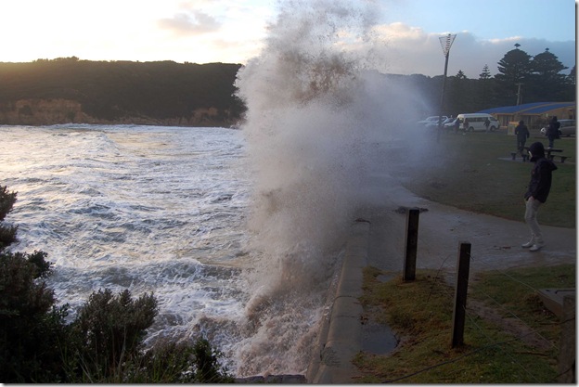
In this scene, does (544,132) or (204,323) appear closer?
(204,323)

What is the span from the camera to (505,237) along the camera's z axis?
9562mm

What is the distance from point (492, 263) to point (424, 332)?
296 centimetres

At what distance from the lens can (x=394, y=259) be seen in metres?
8.84

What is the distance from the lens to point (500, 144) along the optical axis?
25.4 meters

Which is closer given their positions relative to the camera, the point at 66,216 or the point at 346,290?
the point at 346,290

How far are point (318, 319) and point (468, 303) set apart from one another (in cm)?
184

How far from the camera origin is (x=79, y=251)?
1105 cm

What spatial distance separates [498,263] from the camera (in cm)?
796

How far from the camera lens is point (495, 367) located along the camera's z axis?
4.43 metres

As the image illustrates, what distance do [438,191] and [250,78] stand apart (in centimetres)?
644

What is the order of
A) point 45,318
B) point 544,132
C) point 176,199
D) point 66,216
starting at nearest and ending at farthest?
1. point 45,318
2. point 66,216
3. point 176,199
4. point 544,132

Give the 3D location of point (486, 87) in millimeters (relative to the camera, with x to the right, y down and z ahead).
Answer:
(8984, -4820, 24688)

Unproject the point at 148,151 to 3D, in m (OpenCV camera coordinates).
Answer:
(-9.53, -2.83, 36.75)

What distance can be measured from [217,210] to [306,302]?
26.4 ft

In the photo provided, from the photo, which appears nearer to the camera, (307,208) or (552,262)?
(552,262)

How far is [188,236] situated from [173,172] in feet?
43.9

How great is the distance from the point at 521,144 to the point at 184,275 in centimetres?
1365

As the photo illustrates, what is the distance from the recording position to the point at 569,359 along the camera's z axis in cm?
337

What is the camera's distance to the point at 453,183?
16344 mm

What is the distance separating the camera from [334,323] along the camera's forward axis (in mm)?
5992

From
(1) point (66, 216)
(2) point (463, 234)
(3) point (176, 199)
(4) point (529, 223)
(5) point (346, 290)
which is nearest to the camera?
(5) point (346, 290)

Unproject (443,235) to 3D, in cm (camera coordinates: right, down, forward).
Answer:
(288, 78, 1016)
